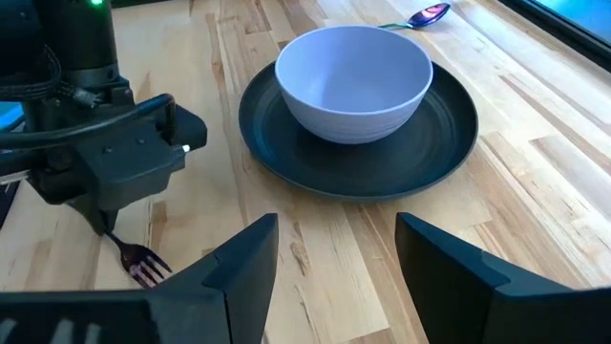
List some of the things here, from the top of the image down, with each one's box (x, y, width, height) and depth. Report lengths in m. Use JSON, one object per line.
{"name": "iridescent metal spoon", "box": [379, 3, 72, 27], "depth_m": 0.504}
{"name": "light purple bowl", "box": [275, 26, 157, 118], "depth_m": 0.373}
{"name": "dark plate", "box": [239, 63, 239, 138], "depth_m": 0.343}

